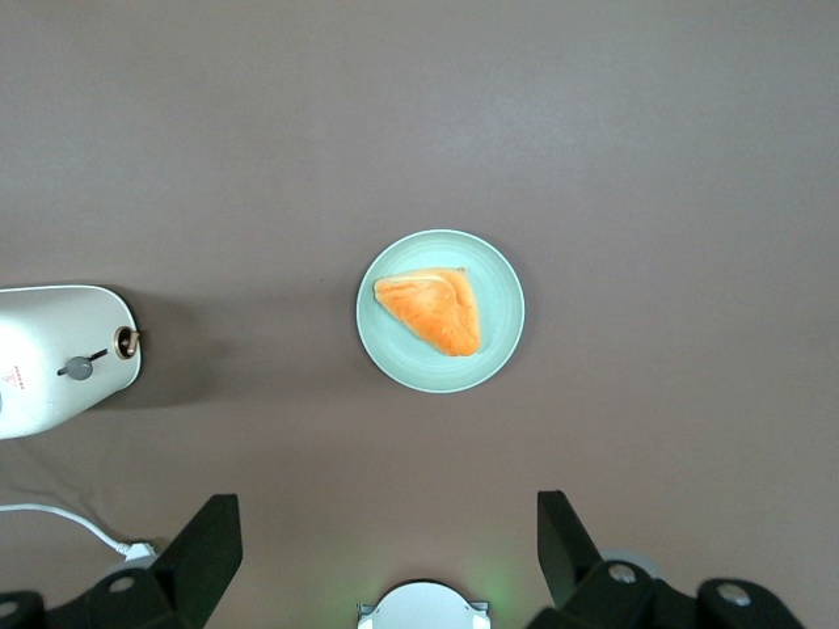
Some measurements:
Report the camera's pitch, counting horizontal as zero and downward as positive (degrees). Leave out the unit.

77

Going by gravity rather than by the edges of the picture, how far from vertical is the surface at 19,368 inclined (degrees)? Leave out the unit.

86

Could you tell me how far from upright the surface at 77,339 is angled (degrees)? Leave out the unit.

2

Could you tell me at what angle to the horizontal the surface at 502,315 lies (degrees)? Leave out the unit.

6

